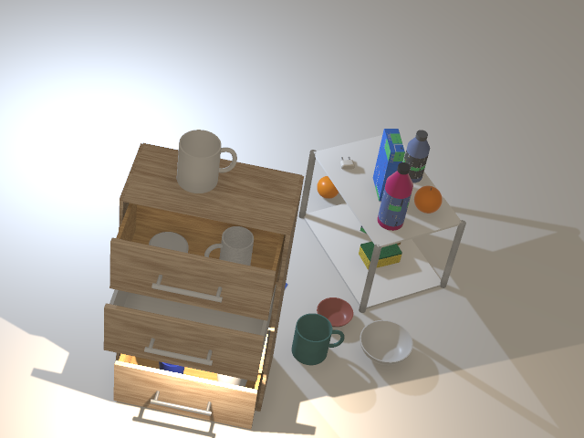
Question: I want to know how far the spot at pixel (131, 57) is from the camera. Roughly is fine. Tell me briefly.
Answer: The depth is 3.8 meters.

Question: What's the range from the camera to the bowl at pixel (386, 342)? Roughly is fine. Tell me briefly.
Answer: About 3.1 meters.

Question: Estimate the distance between the camera and the box at pixel (388, 159). Roughly is fine. Tell me briefly.
Answer: Estimated at 3.0 meters.

Question: distance from camera to the spot at pixel (362, 419)? Roughly is fine. Tell me briefly.
Answer: It's roughly 3.0 meters from the lens.

Question: What distance separates the mug at pixel (201, 161) from the camera? Roughly is fine. Tell me briefly.
Answer: It's roughly 2.5 meters from the lens.

Question: Has the spot at pixel (332, 298) got more than 1.8 meters of space between it and the camera?
Answer: Yes

